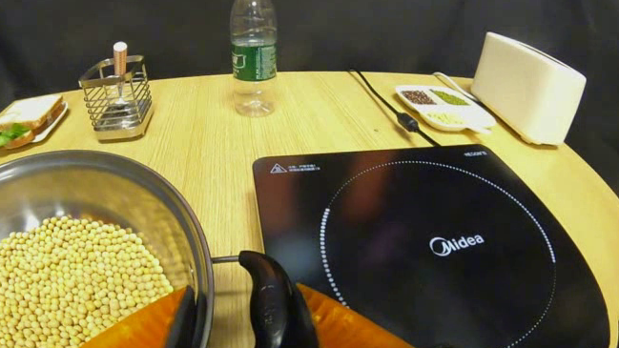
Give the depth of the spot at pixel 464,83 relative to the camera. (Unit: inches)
Roughly 24.5 in
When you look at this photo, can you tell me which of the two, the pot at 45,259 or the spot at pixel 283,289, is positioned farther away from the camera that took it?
The pot at 45,259
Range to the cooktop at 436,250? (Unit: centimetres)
Roughly 19.7 cm
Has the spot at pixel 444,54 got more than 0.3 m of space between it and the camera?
Yes
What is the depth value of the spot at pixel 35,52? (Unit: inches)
Roughly 15.3 in
